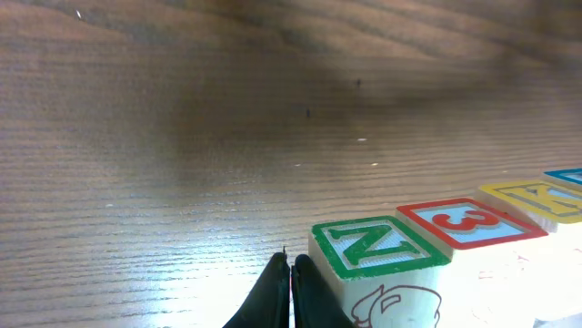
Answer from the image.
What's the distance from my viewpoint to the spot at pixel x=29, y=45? 0.139 meters
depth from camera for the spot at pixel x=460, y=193 0.205 meters
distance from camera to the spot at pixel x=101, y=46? 0.147 meters
